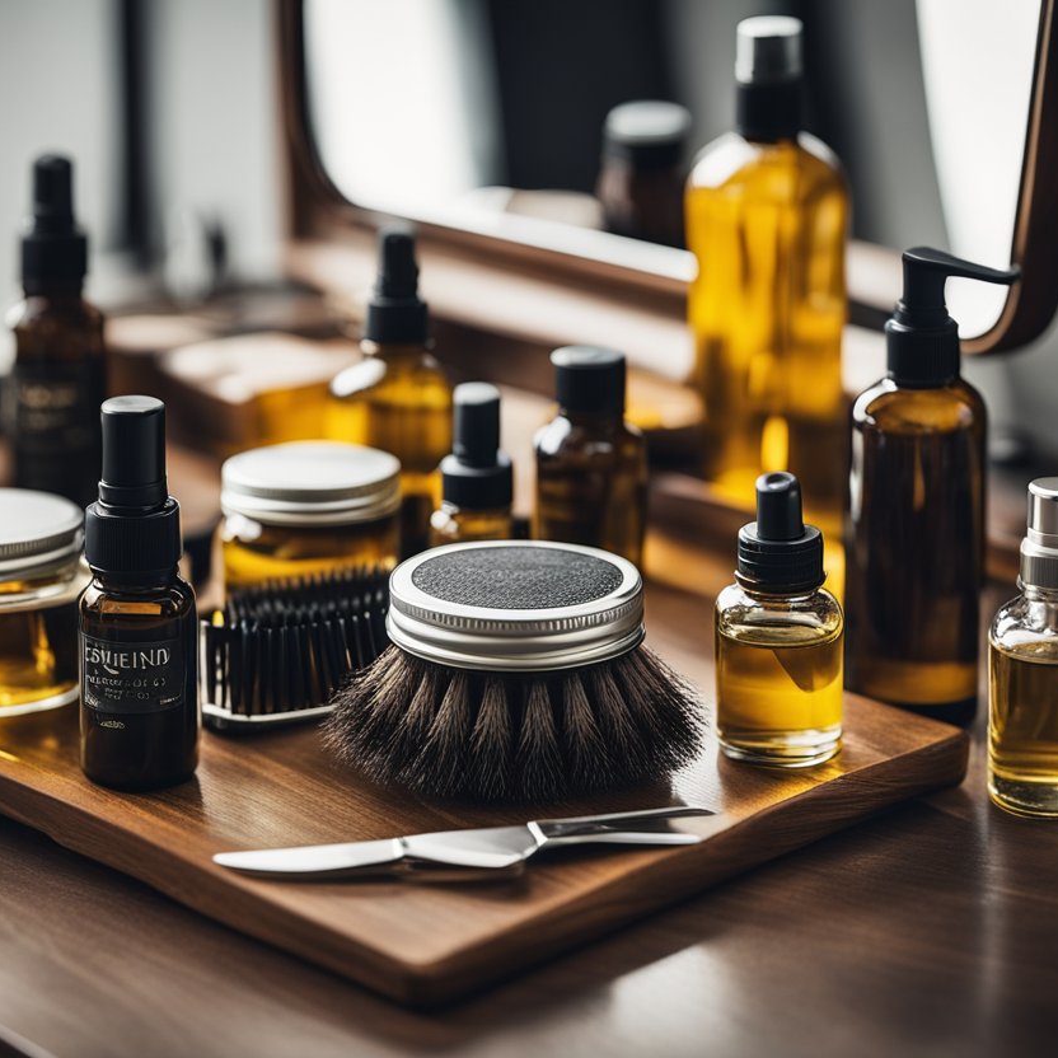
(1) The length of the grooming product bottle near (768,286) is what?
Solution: 0.173 m
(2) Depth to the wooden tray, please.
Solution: 0.814 m
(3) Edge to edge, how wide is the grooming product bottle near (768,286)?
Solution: 0.050 m
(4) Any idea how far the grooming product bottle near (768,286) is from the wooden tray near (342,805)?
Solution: 0.273 m
